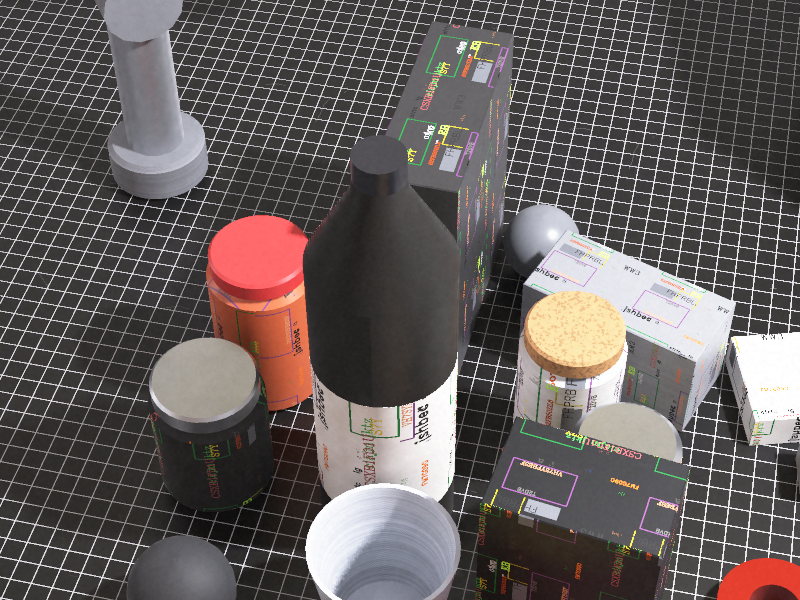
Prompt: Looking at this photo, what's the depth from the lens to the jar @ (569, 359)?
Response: 95.8 cm or so.

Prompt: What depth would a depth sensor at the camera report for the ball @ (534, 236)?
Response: The ball @ (534, 236) sits about 114.0 cm away.

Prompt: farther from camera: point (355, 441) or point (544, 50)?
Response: Point (544, 50).

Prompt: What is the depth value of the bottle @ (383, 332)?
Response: 85.5 cm from the camera.

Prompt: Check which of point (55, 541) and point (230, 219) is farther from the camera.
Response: It would be point (230, 219).

